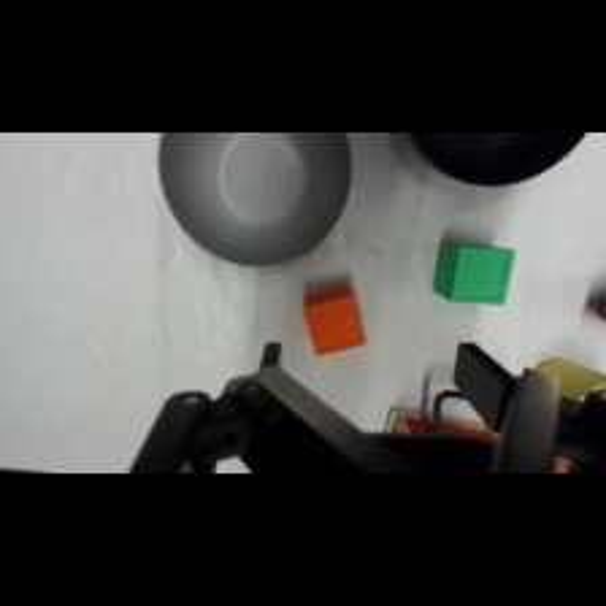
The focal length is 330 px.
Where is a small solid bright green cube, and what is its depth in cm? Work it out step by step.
Location: (466, 274)
Opposite edges: (472, 300), (476, 246)
Apparent size = sqrt((476 - 472)**2 + (300 - 246)**2) = 54 px
True size ~ 5.5 cm
Depth = focal length * true size / apparent size = 330 * 5.5 / 54 = 33.6 cm
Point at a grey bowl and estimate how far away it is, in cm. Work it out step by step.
Location: (250, 198)
Opposite edges: (169, 198), (347, 198)
Apparent size = 347 - 169 = 178 px
True size ~ 17.8 cm
Depth = focal length * true size / apparent size = 330 * 17.8 / 178 = 33.0 cm
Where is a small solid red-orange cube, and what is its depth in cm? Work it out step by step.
Location: (334, 317)
Opposite edges: (309, 328), (358, 316)
Apparent size = sqrt((358 - 309)**2 + (328 - 316)**2) = 50 px
True size ~ 5.4 cm
Depth = focal length * true size / apparent size = 330 * 5.4 / 50 = 35.6 cm
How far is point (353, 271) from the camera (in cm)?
38.2
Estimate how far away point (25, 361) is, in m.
0.41
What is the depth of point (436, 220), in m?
0.37
